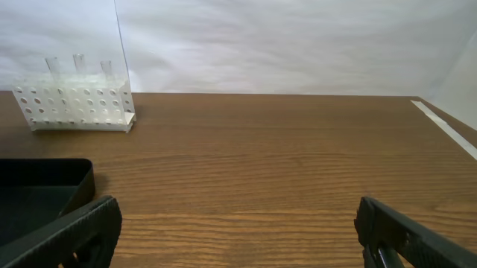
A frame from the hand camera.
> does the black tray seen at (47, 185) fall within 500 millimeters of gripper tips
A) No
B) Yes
B
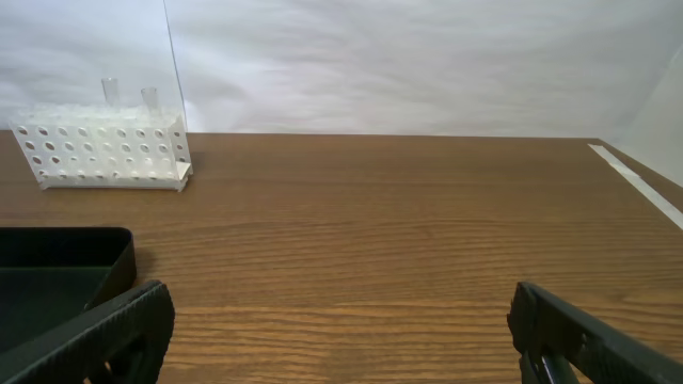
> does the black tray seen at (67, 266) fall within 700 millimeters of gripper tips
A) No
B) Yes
B
